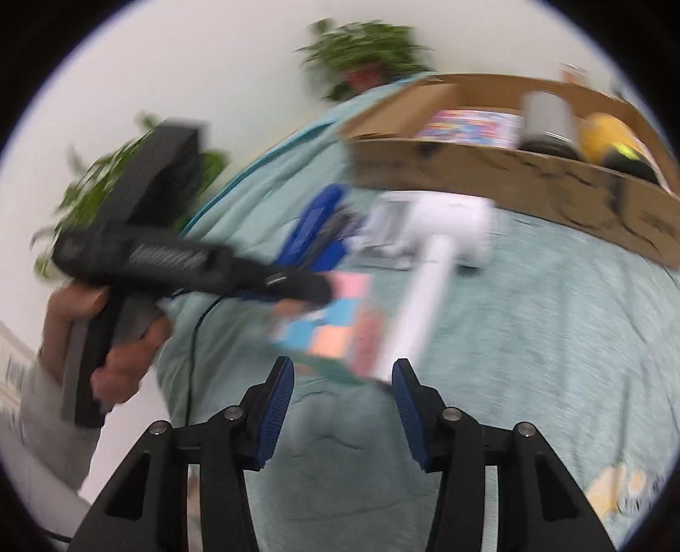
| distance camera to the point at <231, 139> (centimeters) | 68.6 |
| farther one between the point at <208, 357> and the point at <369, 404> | point at <208, 357> |
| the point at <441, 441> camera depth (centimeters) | 6.7 |
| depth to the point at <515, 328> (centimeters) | 14.2 |
